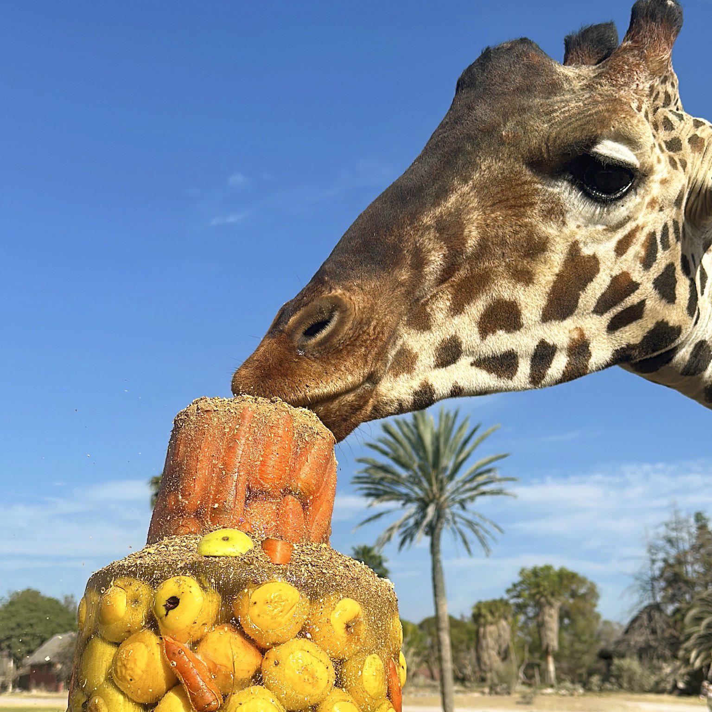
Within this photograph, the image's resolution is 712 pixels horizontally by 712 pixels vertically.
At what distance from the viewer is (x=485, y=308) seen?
2.81m

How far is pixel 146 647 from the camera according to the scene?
4.33 ft

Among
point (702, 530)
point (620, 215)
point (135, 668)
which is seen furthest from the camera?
point (702, 530)

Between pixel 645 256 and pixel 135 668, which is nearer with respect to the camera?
pixel 135 668

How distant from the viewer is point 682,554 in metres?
37.7

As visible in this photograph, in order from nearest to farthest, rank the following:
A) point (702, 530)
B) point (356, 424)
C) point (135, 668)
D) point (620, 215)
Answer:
1. point (135, 668)
2. point (356, 424)
3. point (620, 215)
4. point (702, 530)

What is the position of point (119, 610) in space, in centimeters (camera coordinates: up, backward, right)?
(-49, -135, -45)

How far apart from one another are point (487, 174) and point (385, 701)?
2.07 m

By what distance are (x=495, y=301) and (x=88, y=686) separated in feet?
6.56

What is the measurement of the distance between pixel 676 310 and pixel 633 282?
29cm

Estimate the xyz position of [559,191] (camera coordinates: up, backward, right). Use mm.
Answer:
(665, -2852, 825)

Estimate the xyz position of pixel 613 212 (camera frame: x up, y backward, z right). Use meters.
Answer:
(0.60, -2.92, 1.07)

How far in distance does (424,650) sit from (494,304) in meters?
47.1

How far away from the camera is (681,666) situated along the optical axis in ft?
109

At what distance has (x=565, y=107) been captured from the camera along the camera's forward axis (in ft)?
9.45

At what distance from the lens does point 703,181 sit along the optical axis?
3.17 metres

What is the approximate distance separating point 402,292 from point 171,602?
1.59m

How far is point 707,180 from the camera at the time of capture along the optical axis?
10.4 feet

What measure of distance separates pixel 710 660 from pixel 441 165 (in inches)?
1320

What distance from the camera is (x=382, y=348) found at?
2.51 metres

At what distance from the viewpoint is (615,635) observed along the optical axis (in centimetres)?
5375

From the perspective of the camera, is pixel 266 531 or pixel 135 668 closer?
pixel 135 668

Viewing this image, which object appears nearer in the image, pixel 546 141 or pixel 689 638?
pixel 546 141
